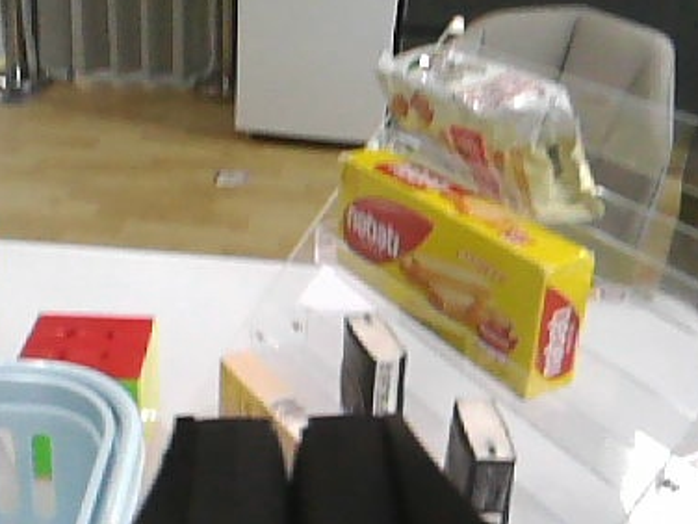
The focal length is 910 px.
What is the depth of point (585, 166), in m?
0.545
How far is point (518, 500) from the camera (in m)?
0.512
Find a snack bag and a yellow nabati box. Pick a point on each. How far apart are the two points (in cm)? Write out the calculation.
Snack bag: pixel (494, 127), depth ≈ 53.2 cm
Yellow nabati box: pixel (494, 281), depth ≈ 51.9 cm
Difference across the image ≈ 8.9 cm
Depth difference = 53.2 - 51.9 = 1.3 cm
Distance = √(difference across the image² + depth difference²) = √(8.9² + 1.3²) = 9.0 cm
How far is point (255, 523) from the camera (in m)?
0.092
